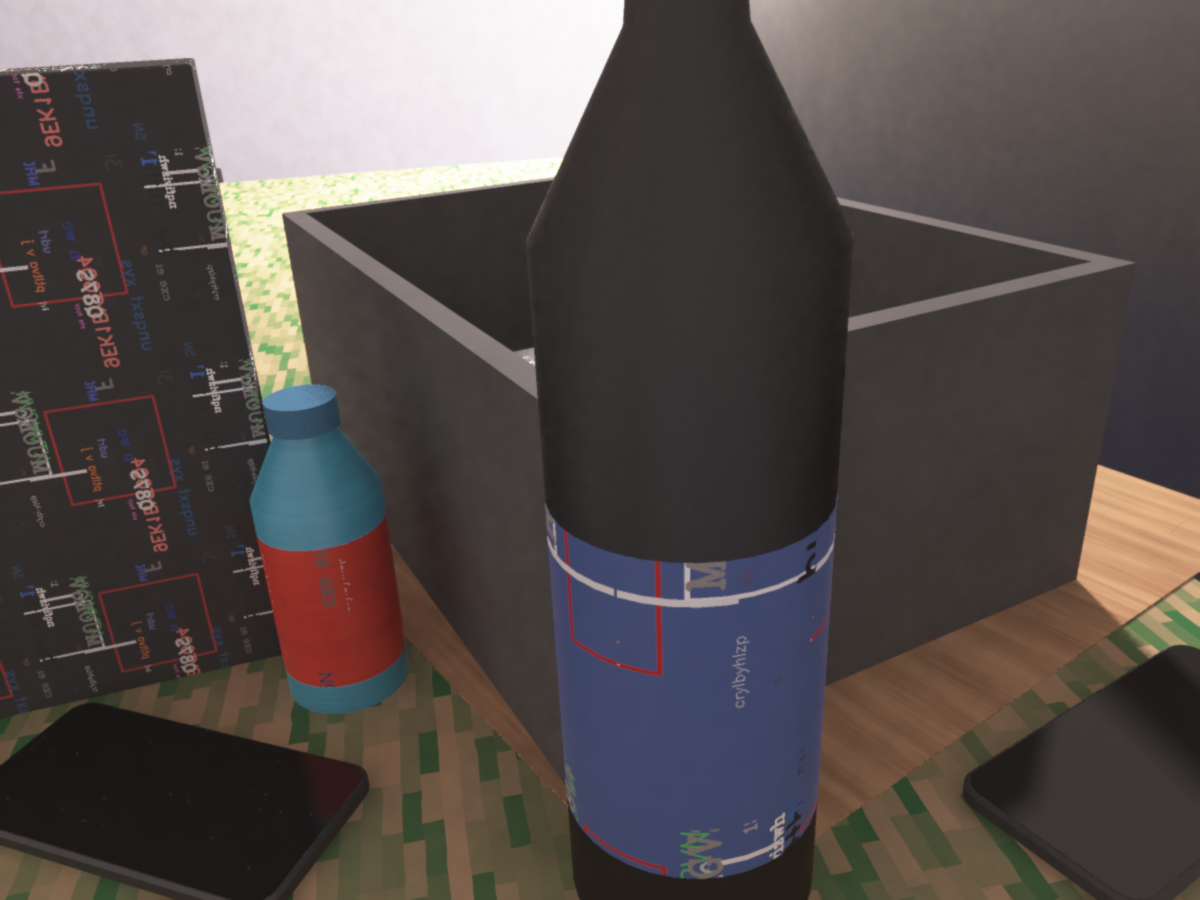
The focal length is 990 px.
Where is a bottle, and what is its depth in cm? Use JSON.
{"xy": [327, 557], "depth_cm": 42.0}
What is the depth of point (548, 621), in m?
0.377
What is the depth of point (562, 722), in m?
0.329
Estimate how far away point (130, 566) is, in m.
0.453
